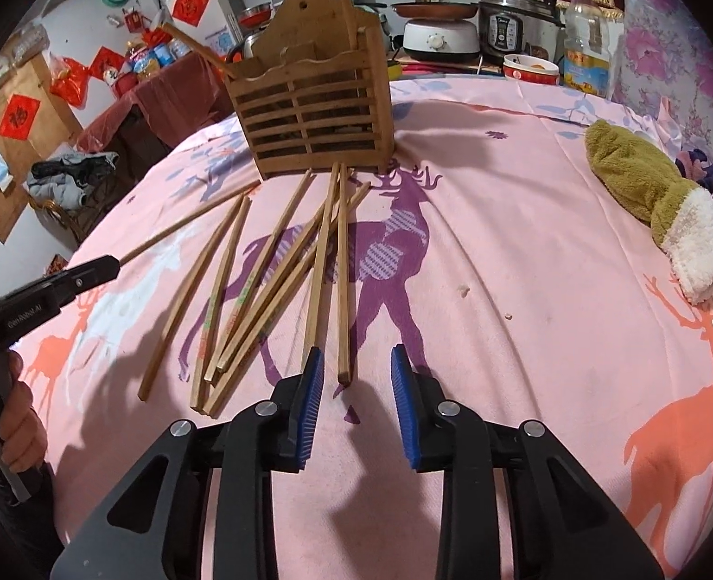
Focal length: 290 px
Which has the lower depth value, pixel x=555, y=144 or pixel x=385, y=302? Pixel x=385, y=302
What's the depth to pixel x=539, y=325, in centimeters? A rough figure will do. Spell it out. Thirteen centimetres
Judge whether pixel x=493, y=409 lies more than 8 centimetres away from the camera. Yep
